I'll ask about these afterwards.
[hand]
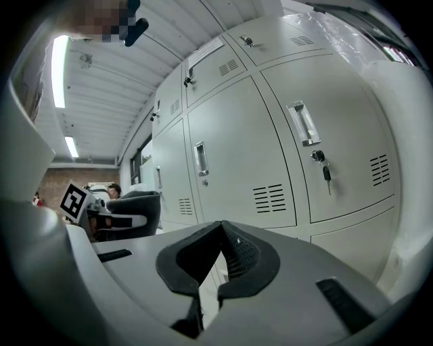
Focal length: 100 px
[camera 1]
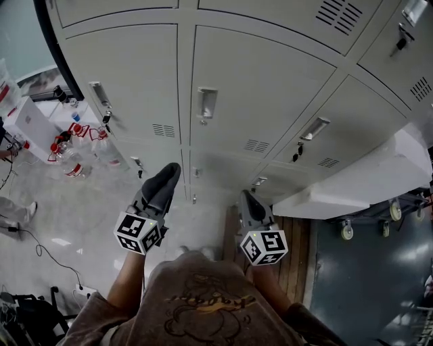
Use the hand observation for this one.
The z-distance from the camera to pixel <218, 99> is 288 millimetres.
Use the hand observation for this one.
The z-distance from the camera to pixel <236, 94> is 255 millimetres.
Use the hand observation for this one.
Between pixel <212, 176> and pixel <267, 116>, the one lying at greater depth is pixel <212, 176>.
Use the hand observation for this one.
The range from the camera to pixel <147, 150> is 2450 millimetres.
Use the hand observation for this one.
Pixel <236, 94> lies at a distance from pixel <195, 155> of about 226 millimetres.
